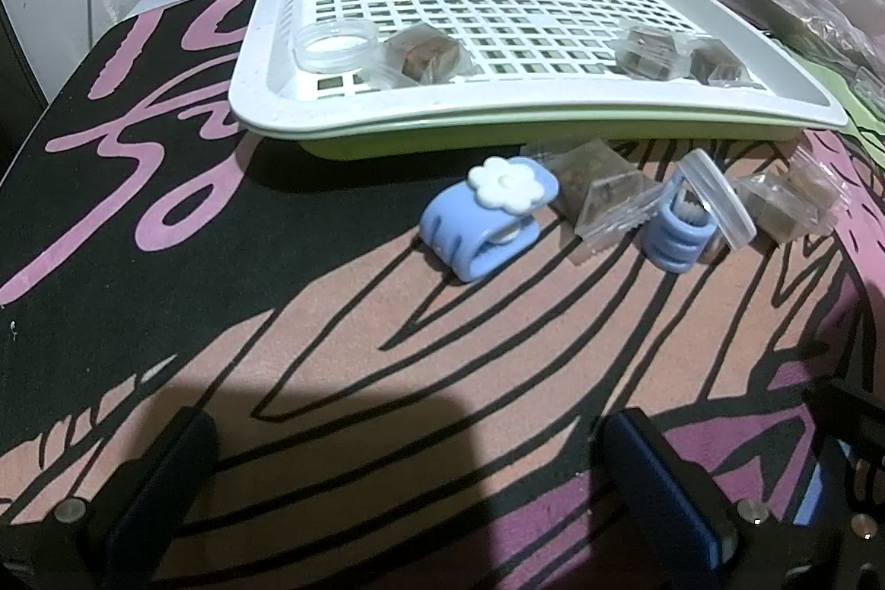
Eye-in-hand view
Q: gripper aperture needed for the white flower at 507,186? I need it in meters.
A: Around 0.023 m, I'd say.
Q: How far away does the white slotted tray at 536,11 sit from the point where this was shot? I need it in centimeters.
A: 24.9 cm or so.
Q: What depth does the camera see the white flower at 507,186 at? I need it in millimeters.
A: 131 mm from the camera.
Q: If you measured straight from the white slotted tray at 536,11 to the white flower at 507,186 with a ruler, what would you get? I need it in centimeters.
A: 18.8 cm
